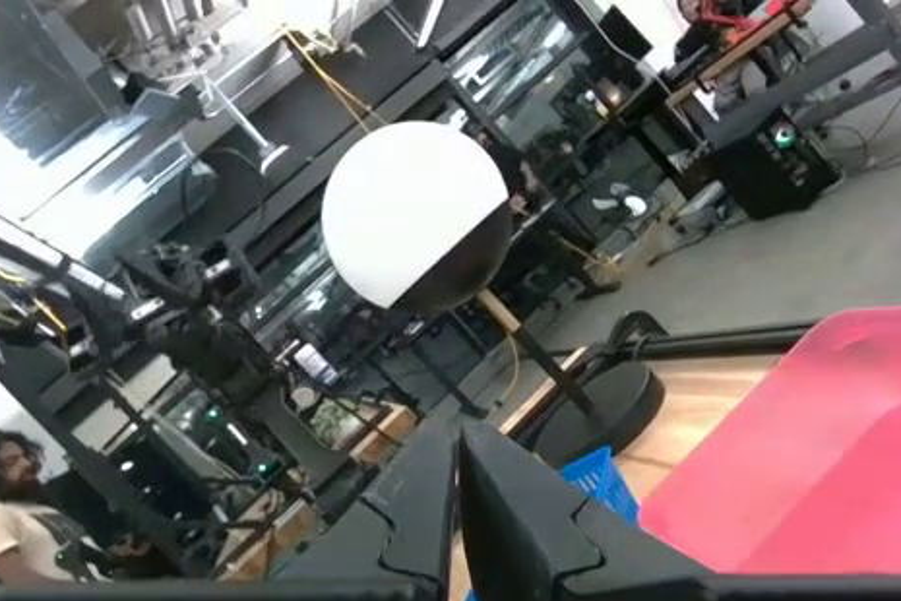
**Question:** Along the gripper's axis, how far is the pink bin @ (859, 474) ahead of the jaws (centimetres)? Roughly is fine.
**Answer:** 22

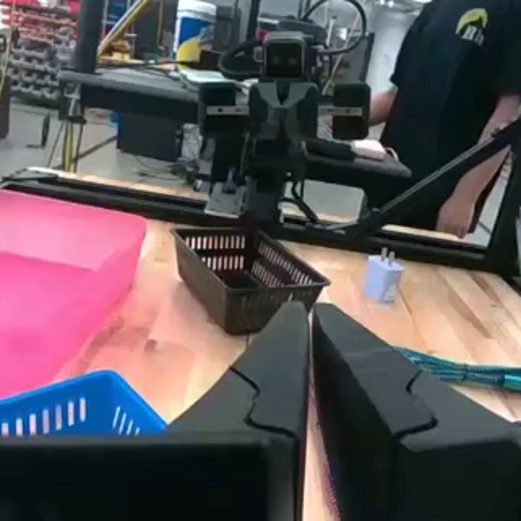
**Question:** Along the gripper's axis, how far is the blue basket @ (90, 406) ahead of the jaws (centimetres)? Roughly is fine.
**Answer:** 17

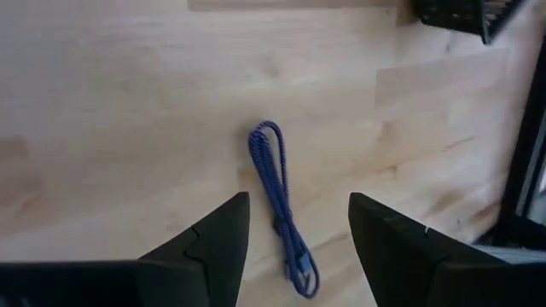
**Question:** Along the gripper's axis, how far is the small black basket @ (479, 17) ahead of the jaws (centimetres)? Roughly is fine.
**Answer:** 10

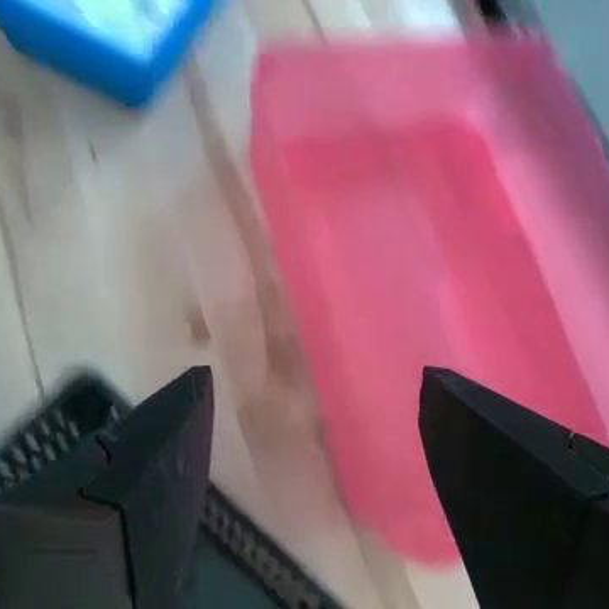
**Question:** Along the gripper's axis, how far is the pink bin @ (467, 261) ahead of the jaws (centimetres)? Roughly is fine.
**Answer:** 23

